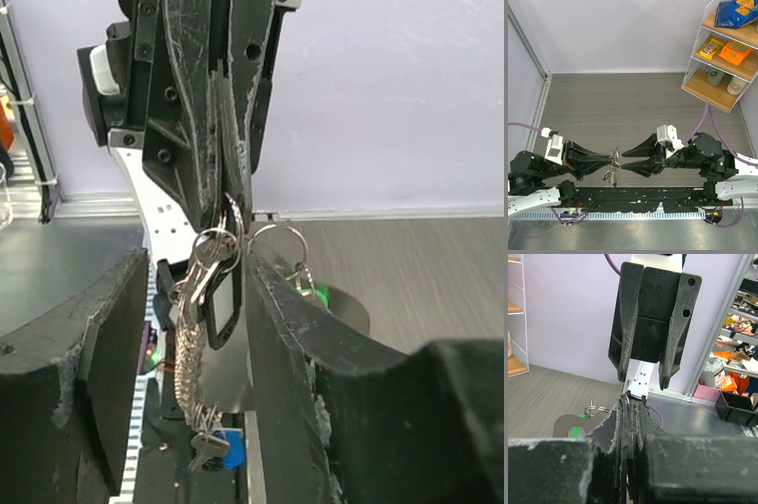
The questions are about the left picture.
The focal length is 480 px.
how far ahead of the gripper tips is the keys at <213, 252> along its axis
17 mm.
